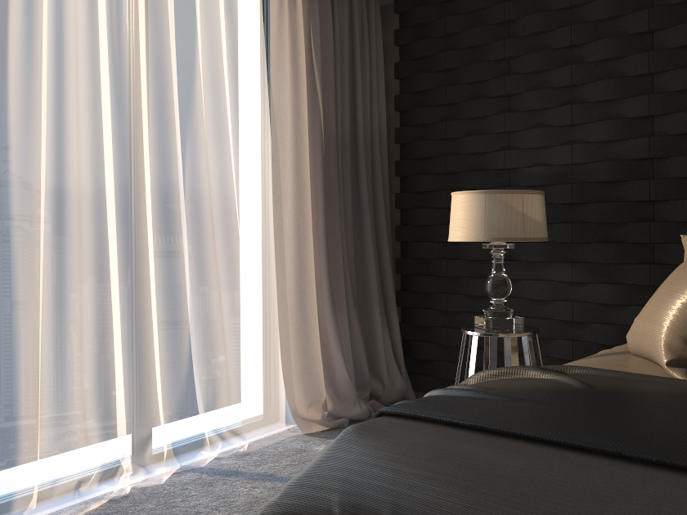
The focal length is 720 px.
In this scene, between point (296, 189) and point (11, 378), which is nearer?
point (11, 378)

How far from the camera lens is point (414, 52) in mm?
4237

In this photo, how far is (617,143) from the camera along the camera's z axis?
3.38 m

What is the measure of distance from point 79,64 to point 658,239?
2579 millimetres

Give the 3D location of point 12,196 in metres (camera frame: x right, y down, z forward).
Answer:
(-1.16, -0.22, 2.66)

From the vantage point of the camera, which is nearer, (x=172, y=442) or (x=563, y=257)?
(x=172, y=442)

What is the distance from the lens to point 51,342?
9.30 ft

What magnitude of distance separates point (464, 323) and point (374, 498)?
2556mm

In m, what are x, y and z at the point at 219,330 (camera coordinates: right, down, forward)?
(-0.57, 0.34, 3.43)

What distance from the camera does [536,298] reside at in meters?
3.68

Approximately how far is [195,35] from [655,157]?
85.5 inches

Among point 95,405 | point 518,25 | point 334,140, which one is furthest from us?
point 334,140

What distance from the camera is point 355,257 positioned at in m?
4.25

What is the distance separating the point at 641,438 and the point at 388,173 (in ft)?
10.3

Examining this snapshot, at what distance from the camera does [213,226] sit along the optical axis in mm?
3408

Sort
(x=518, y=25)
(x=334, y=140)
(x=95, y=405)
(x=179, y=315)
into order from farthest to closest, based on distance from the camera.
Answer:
1. (x=334, y=140)
2. (x=518, y=25)
3. (x=179, y=315)
4. (x=95, y=405)

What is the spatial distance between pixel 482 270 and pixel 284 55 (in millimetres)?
1571

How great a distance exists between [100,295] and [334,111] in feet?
5.60

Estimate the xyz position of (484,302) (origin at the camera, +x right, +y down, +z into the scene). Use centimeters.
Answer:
(79, 25, 397)

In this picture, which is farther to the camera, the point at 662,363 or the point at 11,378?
the point at 11,378

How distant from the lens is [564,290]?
11.8ft

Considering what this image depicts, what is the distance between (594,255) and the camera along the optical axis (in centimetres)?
346

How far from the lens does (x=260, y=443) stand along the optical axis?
3675 mm
